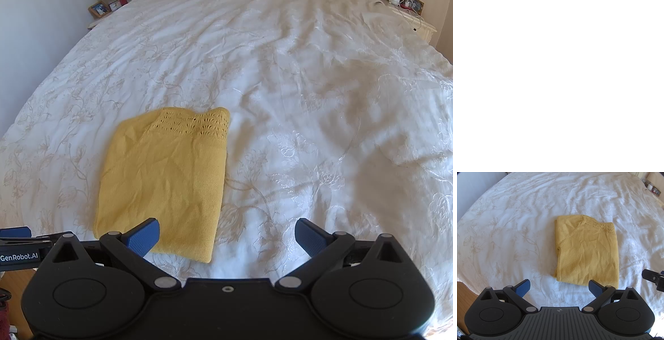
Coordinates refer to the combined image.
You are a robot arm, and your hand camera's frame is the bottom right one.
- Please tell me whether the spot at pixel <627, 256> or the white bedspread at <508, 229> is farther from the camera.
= white bedspread at <508, 229>
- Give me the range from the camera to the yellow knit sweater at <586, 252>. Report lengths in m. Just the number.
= 0.287
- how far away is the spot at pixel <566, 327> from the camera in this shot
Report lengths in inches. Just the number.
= 1.7
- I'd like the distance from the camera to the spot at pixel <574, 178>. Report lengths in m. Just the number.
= 0.547
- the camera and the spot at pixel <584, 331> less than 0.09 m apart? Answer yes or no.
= Yes.
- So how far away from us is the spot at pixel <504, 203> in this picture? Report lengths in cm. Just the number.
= 41.8
